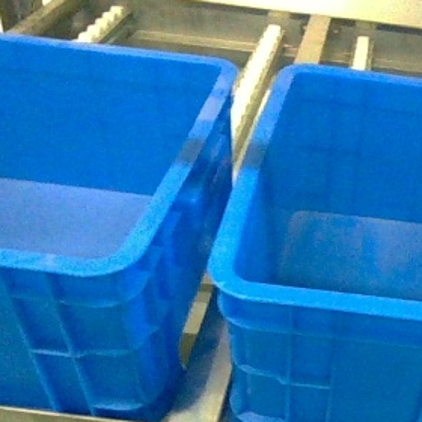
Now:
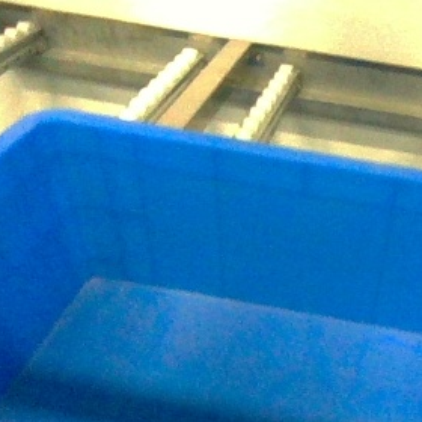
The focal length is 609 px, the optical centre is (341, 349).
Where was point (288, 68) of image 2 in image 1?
[365, 39]
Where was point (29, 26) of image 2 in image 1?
[121, 9]
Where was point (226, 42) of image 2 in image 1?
[309, 18]
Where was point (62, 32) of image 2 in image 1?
[149, 14]
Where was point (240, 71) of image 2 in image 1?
[328, 43]
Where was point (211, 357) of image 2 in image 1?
[416, 267]
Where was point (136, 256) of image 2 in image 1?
[341, 189]
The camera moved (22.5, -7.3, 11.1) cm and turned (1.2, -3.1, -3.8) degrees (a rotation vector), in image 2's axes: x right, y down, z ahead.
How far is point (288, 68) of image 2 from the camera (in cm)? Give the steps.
In image 1: (365, 39)
Lens distortion: small
Without the rotation = (365, 39) rotated by (-1.2, 3.1, 3.8) degrees = (418, 57)
Disparity in x = 418 - 288 = 130 px
Pixels from centre = 418 - 341 = 77 px
Depth = (focal length * move right - pixels from centre * move ahead) / disparity = (609 * 22.5 - 77 * 11.1) / 130 = (13702.5 - 854.7) / 130 = 12847.8 / 130 = 98.8 cm
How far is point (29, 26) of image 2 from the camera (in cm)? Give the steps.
In image 1: (121, 9)
Lens distortion: too large to triangulate
Depth by eye: about 100.2 cm
